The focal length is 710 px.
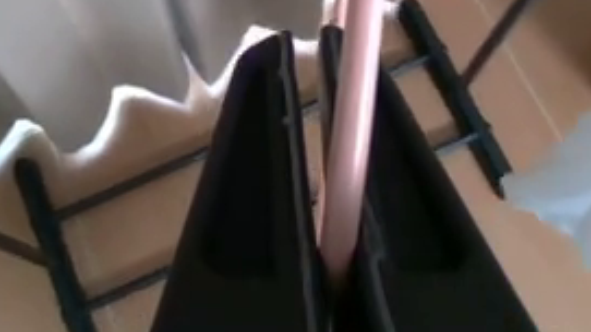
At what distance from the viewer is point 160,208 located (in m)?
1.258

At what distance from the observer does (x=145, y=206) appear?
4.128 ft

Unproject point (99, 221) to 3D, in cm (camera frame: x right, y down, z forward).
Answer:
(-34.6, 9.7, 125.0)

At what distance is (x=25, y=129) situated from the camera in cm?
126.4

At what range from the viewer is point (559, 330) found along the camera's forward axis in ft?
4.018

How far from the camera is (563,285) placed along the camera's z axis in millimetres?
1244

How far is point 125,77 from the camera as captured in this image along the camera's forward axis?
47.43 inches

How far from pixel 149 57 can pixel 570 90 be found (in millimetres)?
769

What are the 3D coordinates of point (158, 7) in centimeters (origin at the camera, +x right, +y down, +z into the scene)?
(-18.0, -20.6, 90.8)

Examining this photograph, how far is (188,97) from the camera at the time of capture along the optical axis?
130.3 cm

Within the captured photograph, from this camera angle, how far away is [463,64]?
133.6 centimetres

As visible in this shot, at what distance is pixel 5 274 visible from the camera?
4.038ft

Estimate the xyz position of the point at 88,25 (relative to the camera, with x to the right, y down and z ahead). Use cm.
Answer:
(-29.7, -20.1, 98.9)
